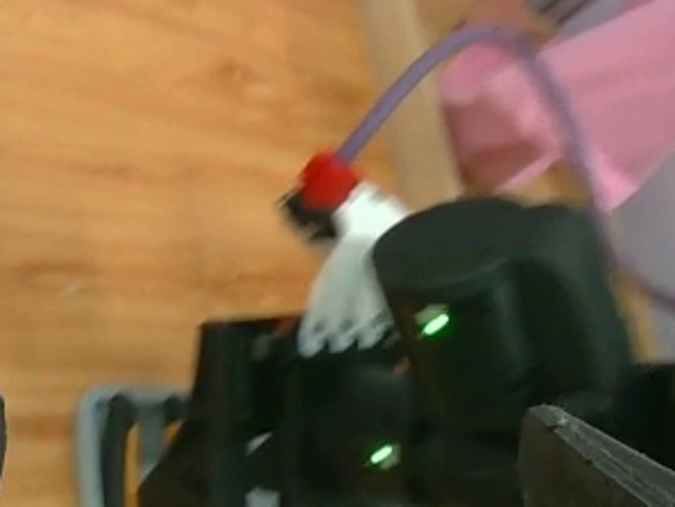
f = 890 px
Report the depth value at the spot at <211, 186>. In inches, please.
24.7 in
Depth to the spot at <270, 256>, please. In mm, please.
633 mm
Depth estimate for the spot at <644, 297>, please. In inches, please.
33.4 in
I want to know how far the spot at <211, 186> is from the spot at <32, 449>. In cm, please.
24.0 cm
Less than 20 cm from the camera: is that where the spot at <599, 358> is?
no
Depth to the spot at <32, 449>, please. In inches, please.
18.0 in
